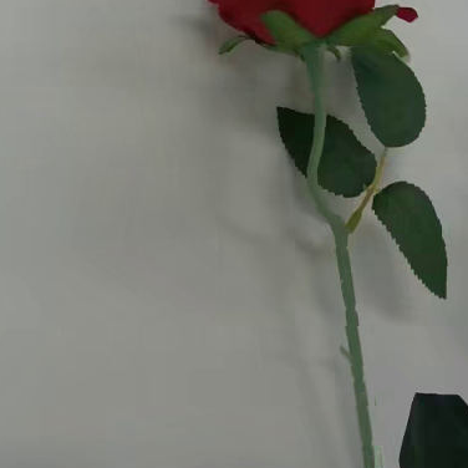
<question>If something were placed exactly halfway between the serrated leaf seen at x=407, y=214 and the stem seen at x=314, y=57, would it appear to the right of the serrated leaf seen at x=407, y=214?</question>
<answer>No</answer>
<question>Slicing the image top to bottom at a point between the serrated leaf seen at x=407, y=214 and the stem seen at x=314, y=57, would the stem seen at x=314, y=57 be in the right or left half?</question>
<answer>Left</answer>
